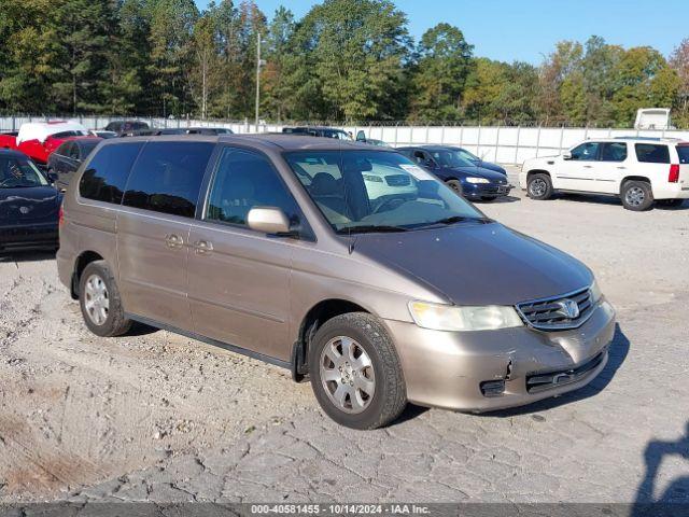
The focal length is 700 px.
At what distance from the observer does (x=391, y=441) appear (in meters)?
4.29

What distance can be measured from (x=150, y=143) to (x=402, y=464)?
3.58 m

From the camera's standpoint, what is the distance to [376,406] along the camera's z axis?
4250 mm

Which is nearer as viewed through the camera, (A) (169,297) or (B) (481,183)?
(A) (169,297)

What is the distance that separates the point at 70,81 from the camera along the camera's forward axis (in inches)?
2867

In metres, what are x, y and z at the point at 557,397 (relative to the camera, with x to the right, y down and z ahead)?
(1.52, 0.99, 5.01)

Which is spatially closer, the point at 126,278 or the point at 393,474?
the point at 393,474

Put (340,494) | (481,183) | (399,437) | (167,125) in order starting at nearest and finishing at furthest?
(340,494)
(399,437)
(481,183)
(167,125)

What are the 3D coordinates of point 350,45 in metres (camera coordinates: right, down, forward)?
(0.66, -23.57, 77.81)

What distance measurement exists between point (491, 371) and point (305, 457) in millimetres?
1187

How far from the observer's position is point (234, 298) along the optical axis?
499cm

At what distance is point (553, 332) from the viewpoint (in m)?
4.27

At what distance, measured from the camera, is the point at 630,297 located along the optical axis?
8.45 meters

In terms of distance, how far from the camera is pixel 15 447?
13.6ft

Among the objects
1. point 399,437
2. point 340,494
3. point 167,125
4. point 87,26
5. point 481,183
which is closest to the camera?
point 340,494

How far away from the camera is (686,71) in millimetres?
70875

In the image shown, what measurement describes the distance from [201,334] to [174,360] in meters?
0.54

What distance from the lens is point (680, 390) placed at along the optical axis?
5258 millimetres

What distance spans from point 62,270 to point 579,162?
16344 mm

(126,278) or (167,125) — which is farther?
(167,125)

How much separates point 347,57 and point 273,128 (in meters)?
34.4

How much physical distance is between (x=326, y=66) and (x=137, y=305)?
2960 inches

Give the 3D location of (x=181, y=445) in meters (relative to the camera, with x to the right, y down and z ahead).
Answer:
(-0.98, 1.12, 4.22)
